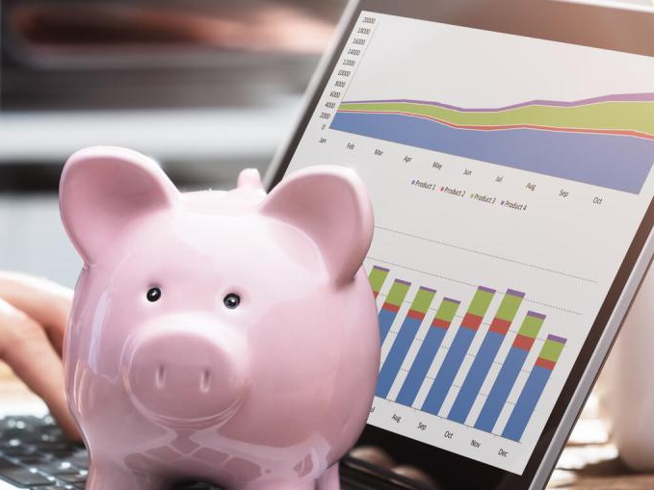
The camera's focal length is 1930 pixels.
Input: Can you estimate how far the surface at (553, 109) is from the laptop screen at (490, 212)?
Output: about 5.4 centimetres
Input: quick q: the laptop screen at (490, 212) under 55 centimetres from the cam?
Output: no
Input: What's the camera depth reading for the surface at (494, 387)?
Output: about 82.1 centimetres
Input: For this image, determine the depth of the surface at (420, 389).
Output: about 84.4 centimetres
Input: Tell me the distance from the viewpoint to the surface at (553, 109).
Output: about 85.3 centimetres
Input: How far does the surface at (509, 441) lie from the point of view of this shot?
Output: about 80.9 centimetres
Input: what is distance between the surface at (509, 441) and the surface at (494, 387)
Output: about 2.5 centimetres
